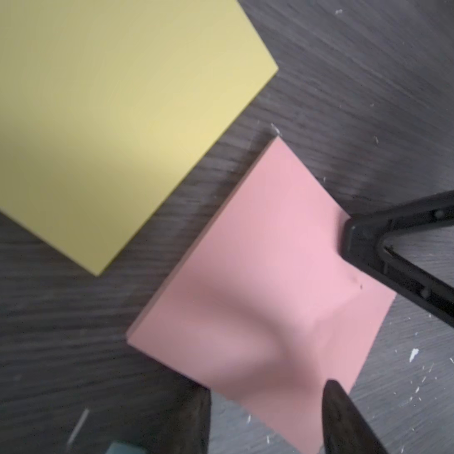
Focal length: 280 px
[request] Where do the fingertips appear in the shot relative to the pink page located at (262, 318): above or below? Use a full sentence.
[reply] The fingertips appear below the pink page located at (262, 318) in the shot.
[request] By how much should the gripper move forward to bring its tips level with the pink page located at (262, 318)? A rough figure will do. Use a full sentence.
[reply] Ignoring sideways offset, the pink page located at (262, 318) is ahead of the fingertips along the gripper's axis by 1 cm.
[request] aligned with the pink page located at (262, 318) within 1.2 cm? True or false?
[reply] false
